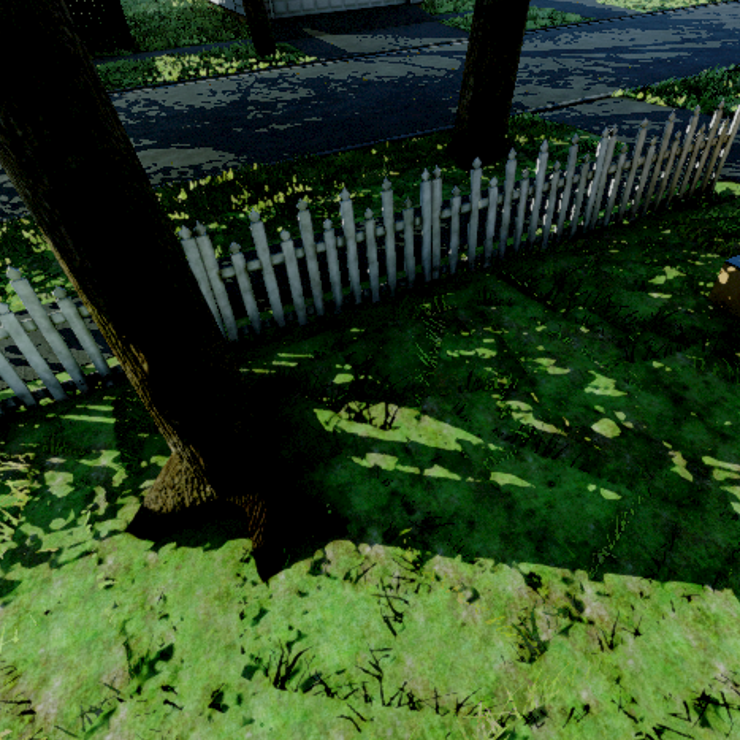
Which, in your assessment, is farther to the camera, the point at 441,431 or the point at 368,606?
the point at 441,431

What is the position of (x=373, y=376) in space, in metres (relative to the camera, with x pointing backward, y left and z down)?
(-3.99, -0.04, 0.06)

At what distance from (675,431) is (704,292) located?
186 cm

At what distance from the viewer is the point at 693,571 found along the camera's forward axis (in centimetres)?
255

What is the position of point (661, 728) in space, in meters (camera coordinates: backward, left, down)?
(-2.06, -1.25, 1.53)

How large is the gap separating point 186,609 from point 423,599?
124cm

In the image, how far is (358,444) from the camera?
135 inches

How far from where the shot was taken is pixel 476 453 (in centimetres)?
328

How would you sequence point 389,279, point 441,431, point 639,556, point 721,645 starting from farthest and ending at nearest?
point 389,279
point 441,431
point 639,556
point 721,645

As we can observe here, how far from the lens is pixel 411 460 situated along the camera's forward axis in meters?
3.30

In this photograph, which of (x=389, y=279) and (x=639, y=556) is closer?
(x=639, y=556)

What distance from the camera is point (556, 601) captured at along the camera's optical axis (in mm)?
2507

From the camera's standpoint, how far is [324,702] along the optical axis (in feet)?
7.48

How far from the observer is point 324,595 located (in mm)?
2662

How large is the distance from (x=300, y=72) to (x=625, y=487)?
1366 cm

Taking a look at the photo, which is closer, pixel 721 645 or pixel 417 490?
pixel 721 645

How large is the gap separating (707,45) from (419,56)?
7.62 meters

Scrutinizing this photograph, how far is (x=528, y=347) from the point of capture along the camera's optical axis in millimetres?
4073

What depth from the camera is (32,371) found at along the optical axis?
448 centimetres

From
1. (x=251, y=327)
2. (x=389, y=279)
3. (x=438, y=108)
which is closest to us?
(x=251, y=327)

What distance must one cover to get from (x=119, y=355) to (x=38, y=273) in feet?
14.5

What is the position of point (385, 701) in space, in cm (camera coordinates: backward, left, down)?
(-225, -8, 150)

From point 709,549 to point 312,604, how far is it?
2151 mm
